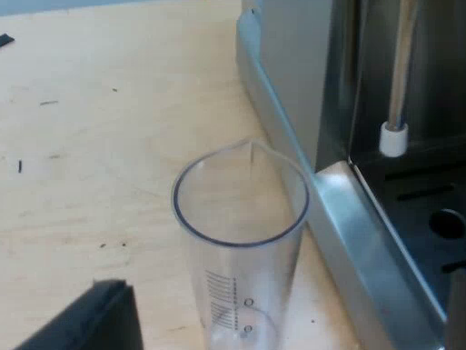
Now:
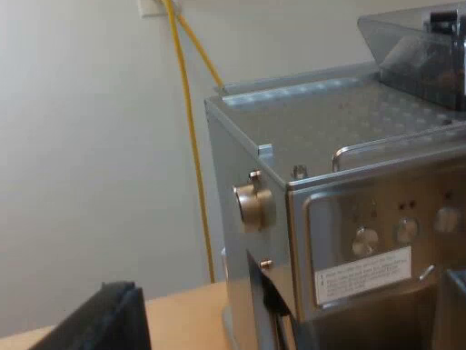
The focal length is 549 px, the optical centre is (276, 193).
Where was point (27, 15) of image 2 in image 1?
out of view
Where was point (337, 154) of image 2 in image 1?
out of view
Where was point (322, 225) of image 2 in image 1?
out of view
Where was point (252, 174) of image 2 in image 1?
out of view
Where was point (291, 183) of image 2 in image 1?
out of view
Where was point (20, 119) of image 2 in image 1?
out of view
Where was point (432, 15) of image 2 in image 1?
out of view
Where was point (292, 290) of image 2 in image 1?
out of view
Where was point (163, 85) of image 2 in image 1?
out of view
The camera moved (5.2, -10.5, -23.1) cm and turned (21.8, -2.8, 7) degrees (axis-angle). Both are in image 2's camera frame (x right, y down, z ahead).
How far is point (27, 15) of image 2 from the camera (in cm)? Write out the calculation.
In image 1: out of view, so can't triangulate
Estimated depth ≈ 103.1 cm
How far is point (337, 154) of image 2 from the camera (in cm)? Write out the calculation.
In image 1: out of view, so can't triangulate
Estimated depth ≈ 33.1 cm
